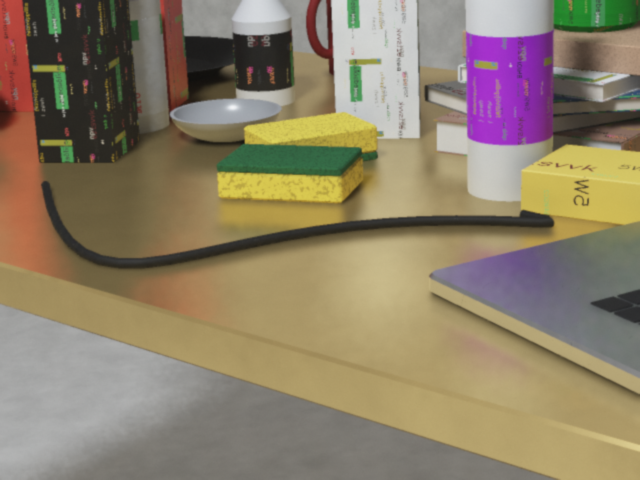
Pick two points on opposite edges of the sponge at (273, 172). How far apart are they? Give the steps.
Physical size ~ 10.5 cm
Opposite edges: (218, 171), (362, 175)
Apparent size = sqrt((362 - 218)**2 + (175 - 171)**2) = 144 px
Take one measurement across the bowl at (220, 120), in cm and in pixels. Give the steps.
Physical size ~ 8.5 cm
Opposite edges: (172, 120), (275, 120)
Apparent size = 275 - 172 = 103 px
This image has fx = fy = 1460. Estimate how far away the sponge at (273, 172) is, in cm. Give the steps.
Distance = focal length * physical size / apparent size = 1460 * 10.5 / 144 = 106.5 cm
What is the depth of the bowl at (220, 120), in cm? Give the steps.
Distance = focal length * physical size / apparent size = 1460 * 8.5 / 103 = 120.5 cm
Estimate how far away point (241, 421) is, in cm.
232.7
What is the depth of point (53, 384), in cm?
250.1
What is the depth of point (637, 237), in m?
0.887
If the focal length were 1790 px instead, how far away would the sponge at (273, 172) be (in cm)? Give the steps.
Distance = focal length * physical size / apparent size = 1790 * 10.5 / 144 = 130.5 cm
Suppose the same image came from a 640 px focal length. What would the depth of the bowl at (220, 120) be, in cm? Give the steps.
Distance = focal length * physical size / apparent size = 640 * 8.5 / 103 = 52.8 cm
